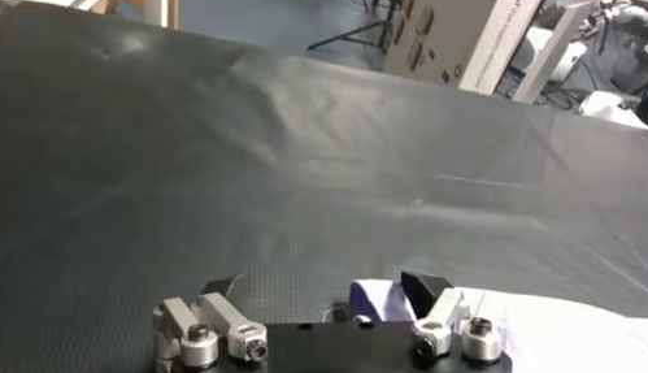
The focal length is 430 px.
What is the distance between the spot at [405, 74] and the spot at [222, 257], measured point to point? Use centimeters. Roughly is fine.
Close to 154 cm.
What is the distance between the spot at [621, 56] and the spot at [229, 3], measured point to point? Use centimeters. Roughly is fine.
Close to 306 cm.
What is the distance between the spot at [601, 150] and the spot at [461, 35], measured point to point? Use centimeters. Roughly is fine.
Close to 91 cm.
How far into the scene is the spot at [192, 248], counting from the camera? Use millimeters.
Depth: 232 mm.
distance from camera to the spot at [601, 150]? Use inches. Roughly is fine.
Somewhere near 17 in.
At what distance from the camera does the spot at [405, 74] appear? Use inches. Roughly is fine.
Depth: 65 in.
